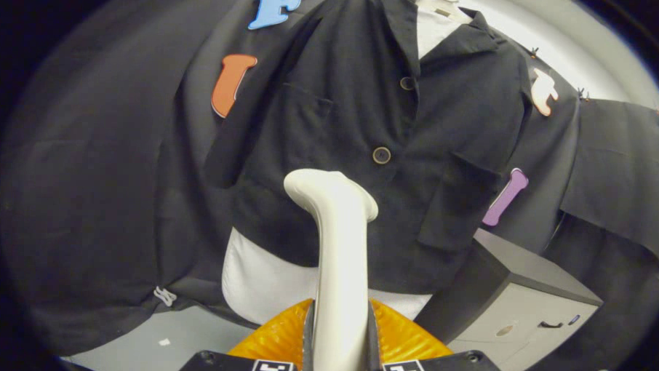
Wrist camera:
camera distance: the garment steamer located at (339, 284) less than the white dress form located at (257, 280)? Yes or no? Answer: Yes
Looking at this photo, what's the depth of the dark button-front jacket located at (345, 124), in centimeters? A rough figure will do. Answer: Depth: 30 cm.
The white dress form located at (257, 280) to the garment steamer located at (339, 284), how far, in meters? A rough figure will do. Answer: Around 0.28 m.
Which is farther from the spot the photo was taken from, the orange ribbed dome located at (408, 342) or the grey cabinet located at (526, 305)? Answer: The grey cabinet lies farther out.
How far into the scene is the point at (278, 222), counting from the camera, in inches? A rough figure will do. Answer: Maybe 13 in.
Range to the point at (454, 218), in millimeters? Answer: Maybe 304 mm.
